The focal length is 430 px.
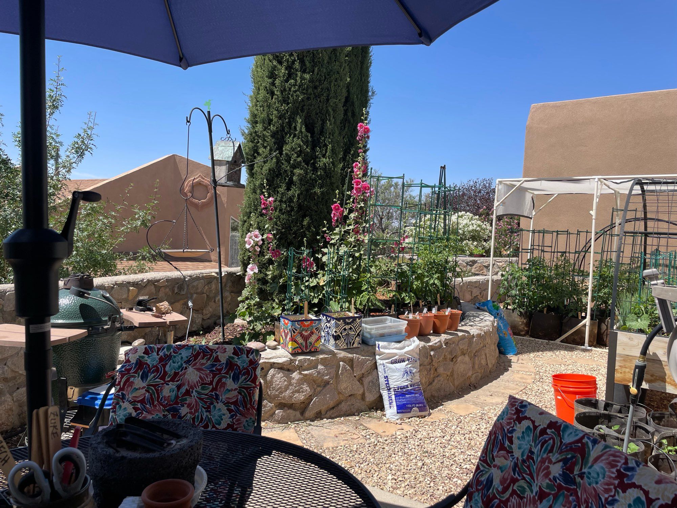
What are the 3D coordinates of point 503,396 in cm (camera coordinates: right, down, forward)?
(142, 123, 374)

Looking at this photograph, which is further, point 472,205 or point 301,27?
point 472,205

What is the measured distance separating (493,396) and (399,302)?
1.17 meters

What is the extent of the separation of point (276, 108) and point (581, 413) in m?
3.79

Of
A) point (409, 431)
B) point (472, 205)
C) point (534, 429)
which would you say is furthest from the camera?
point (472, 205)

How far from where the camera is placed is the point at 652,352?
8.82 feet

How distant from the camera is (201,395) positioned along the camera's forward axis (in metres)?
1.61

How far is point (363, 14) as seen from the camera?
148 cm

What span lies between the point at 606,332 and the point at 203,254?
8.40m

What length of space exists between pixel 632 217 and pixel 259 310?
707 cm

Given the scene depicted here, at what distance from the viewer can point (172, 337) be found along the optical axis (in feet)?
8.71

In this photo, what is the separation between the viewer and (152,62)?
1.93 m

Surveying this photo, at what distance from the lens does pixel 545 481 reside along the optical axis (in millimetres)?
911

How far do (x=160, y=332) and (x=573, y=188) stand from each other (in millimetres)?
6436

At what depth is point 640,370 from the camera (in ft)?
6.87

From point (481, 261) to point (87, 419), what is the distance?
7650 mm

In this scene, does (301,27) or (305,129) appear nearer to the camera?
(301,27)

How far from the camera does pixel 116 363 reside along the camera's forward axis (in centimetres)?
251

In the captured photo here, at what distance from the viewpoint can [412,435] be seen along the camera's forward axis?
2.89m

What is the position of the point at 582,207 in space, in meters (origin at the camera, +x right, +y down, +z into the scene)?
(4.96, -0.94, 8.81)

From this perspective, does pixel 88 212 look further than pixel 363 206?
Yes

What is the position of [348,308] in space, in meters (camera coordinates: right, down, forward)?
(0.08, 0.47, 3.77)

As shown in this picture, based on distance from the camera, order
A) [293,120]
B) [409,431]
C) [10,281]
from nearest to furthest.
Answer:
[409,431]
[10,281]
[293,120]
